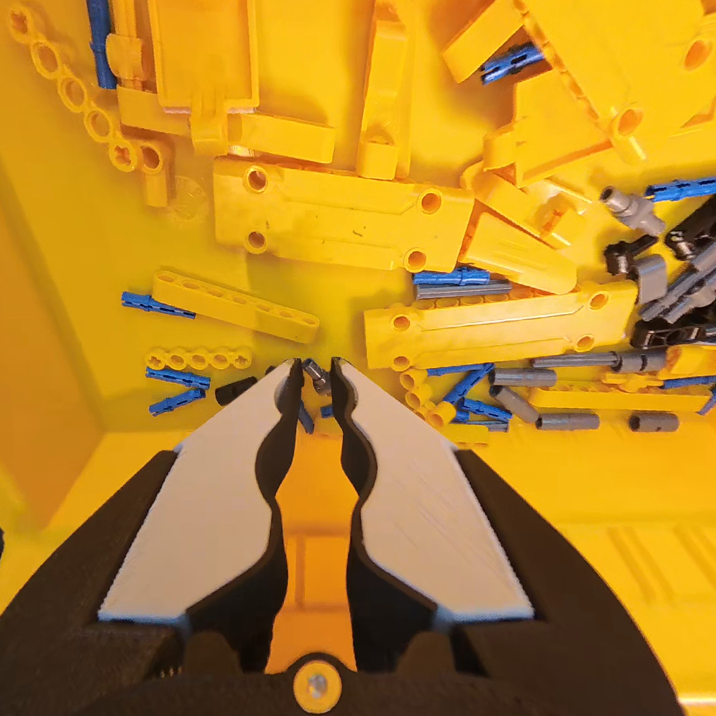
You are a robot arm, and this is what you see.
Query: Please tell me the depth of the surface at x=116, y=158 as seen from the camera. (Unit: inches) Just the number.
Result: 4.5
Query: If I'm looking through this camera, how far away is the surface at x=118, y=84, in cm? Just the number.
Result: 11.3
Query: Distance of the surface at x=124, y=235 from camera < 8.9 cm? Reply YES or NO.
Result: NO.
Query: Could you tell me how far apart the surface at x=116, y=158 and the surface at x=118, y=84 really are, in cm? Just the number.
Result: 1.7
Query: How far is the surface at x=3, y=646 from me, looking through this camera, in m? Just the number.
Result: 0.051
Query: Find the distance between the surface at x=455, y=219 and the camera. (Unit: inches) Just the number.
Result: 5.2
